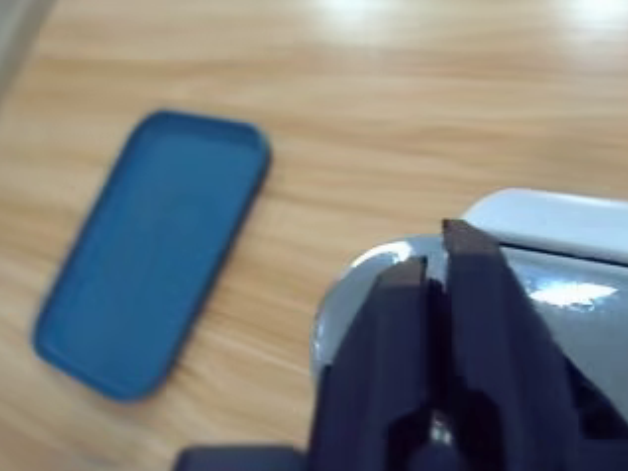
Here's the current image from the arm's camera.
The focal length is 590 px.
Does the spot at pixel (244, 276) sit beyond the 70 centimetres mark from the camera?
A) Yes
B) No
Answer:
B
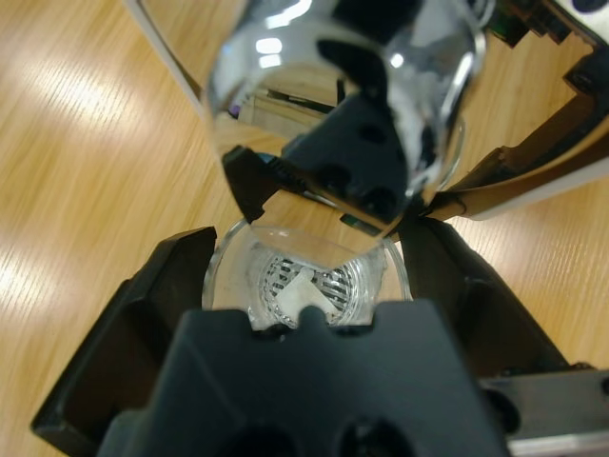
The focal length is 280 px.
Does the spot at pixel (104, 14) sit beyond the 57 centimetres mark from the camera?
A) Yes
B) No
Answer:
B
